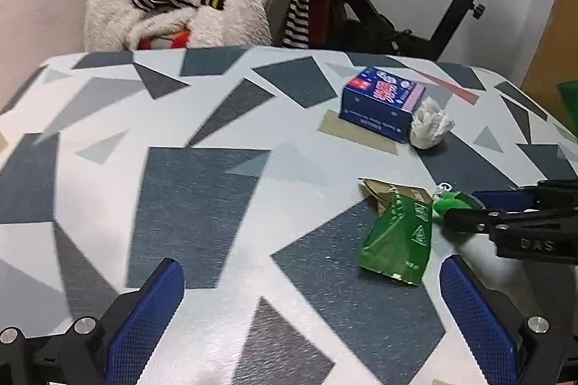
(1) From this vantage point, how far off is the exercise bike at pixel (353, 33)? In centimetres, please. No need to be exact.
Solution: 106 centimetres
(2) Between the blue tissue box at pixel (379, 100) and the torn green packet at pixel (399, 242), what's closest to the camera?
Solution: the torn green packet
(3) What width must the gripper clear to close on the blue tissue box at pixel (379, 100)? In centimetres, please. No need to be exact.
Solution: 8 centimetres
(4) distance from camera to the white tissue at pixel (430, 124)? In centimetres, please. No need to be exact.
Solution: 31 centimetres
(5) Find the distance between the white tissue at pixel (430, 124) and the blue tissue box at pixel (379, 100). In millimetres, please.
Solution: 59 millimetres
